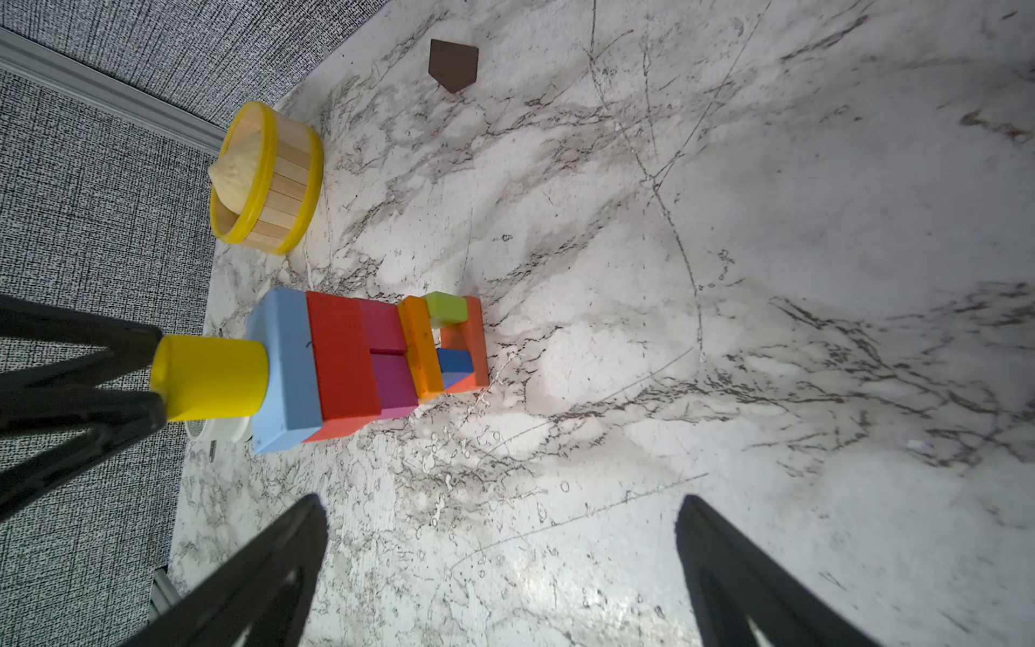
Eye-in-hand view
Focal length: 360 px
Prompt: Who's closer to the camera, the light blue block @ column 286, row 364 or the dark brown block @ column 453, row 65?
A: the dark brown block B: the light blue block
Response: B

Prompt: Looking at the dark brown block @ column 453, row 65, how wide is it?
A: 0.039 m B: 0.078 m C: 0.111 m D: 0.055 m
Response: A

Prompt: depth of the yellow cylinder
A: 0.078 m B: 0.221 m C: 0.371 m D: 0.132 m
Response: D

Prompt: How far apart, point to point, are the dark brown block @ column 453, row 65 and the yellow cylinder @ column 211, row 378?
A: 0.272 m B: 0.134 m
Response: A

